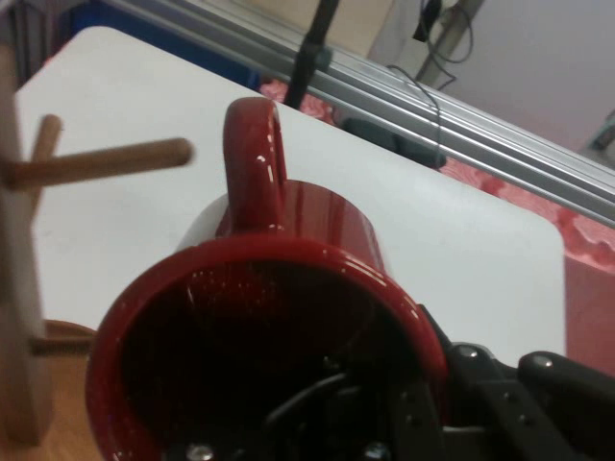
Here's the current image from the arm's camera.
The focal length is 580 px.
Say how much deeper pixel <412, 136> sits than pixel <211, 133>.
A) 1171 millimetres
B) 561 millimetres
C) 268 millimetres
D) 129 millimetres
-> C
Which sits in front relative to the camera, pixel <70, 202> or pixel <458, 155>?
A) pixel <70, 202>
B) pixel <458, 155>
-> A
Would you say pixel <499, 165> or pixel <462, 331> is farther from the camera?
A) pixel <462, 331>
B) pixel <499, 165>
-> B
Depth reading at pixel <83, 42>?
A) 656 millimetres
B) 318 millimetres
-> A
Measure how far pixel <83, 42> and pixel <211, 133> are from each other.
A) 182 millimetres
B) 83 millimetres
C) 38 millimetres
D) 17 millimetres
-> A
